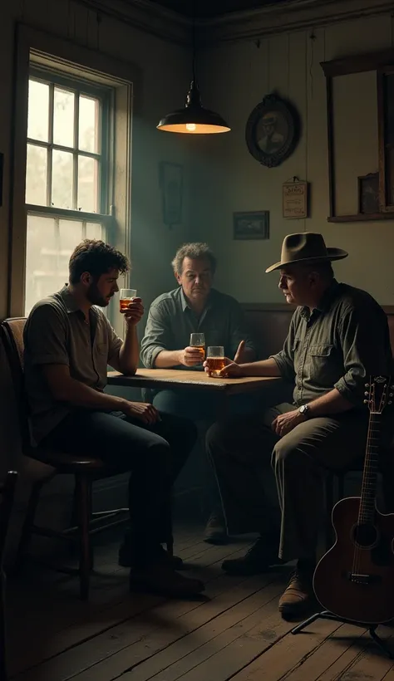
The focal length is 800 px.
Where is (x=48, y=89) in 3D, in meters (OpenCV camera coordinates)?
(-0.80, -1.35, 4.31)

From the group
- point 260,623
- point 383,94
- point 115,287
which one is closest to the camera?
point 260,623

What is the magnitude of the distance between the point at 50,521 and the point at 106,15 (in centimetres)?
282

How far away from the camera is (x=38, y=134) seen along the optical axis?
4230 mm

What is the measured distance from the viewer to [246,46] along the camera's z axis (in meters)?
5.08

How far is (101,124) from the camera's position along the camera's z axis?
473 centimetres

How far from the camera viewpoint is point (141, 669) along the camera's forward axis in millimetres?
2611

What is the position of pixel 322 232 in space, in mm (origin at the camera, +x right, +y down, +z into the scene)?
(753, -644, 4801)

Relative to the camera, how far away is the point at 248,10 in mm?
4938

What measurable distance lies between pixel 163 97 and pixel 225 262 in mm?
1107

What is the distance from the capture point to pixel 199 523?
447cm

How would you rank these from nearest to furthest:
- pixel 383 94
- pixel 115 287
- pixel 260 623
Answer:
pixel 260 623
pixel 115 287
pixel 383 94

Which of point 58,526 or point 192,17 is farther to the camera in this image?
point 192,17

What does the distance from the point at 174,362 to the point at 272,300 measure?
110 cm

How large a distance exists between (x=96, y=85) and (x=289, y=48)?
1.21 meters

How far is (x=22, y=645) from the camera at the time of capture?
2.79 m

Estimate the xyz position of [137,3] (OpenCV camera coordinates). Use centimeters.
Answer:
(-35, -196, 467)

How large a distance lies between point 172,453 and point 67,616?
975 millimetres

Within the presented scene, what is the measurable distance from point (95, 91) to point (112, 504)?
2392 mm

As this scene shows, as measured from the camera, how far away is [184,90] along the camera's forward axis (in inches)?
206

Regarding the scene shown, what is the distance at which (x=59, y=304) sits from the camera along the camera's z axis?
3461 millimetres

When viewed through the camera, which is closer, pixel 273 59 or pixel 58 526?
pixel 58 526

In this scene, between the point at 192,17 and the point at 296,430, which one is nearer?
the point at 296,430
